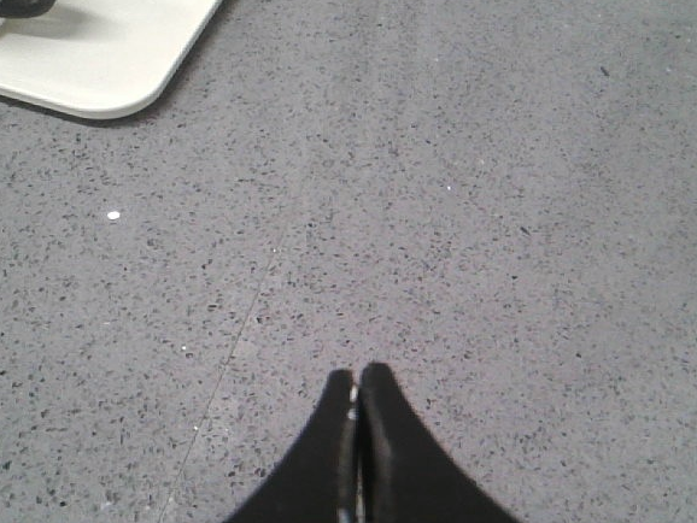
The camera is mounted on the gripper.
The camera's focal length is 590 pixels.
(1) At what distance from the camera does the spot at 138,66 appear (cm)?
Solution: 35 cm
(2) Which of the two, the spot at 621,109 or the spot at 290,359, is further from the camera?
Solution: the spot at 621,109
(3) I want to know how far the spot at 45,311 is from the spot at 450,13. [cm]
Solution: 33 cm
